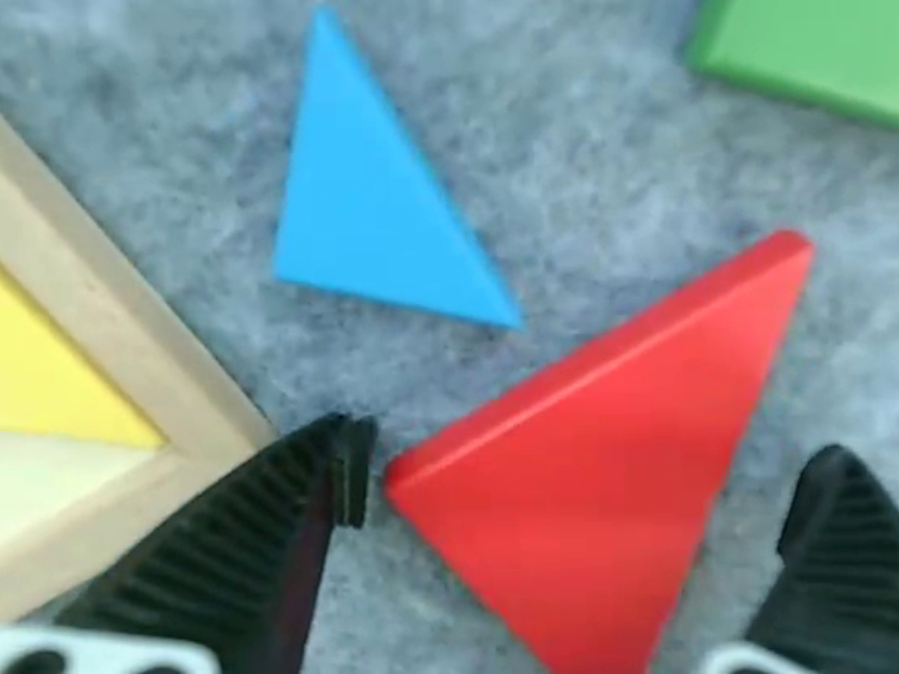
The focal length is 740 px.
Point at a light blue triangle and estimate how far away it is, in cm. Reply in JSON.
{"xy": [373, 228], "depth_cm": 9.4}
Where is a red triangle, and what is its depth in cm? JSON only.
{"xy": [564, 498], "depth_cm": 11.1}
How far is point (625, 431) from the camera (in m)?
0.106
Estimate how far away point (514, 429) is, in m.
0.106
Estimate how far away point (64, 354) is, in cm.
10.1
